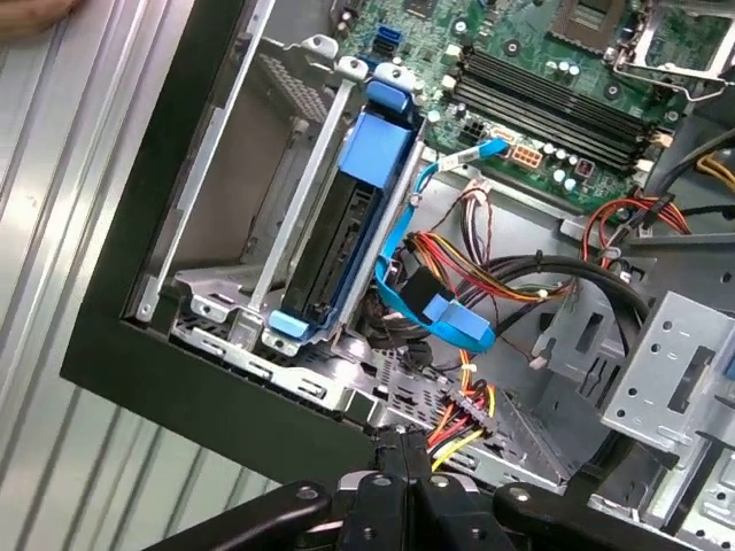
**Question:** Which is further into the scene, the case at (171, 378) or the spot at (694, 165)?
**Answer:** The spot at (694, 165) is more distant.

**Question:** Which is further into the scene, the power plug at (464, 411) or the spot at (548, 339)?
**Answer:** The spot at (548, 339) is more distant.

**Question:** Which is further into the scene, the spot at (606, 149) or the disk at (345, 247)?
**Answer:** The spot at (606, 149) is more distant.

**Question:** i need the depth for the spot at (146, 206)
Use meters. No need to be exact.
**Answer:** I'd estimate 0.19 m.

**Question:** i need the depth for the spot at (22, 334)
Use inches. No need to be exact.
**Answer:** About 15 in from the camera.

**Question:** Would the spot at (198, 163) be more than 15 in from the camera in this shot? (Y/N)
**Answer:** N

